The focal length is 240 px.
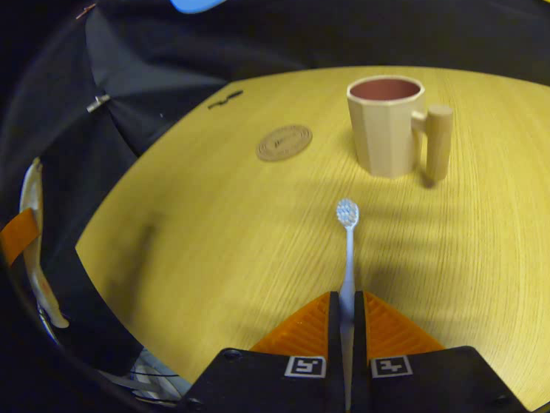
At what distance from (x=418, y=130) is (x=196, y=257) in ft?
0.92

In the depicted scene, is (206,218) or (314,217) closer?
(314,217)

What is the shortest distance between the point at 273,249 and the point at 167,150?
0.43 metres

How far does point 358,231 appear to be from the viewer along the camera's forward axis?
0.679 ft

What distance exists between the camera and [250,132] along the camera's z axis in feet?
1.37

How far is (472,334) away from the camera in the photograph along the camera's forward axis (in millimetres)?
105

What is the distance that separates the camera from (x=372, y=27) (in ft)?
1.15

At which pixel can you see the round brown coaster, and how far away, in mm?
[284,142], 351 mm

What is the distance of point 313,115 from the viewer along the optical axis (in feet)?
1.24

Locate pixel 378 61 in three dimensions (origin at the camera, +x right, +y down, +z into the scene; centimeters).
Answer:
(22.9, -41.3, 44.5)

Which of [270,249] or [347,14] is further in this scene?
[347,14]

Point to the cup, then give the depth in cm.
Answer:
(385,126), 18.3 cm

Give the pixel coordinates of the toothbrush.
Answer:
(347, 252)

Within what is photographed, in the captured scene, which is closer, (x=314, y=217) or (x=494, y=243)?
(x=494, y=243)

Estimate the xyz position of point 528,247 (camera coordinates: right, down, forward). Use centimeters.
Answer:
(21.3, 4.9, 11.4)

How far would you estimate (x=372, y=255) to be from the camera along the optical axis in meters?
0.19

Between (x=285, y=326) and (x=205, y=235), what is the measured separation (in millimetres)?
199

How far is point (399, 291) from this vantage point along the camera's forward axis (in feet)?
0.51

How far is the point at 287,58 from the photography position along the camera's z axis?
552mm

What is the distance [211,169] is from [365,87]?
0.880ft
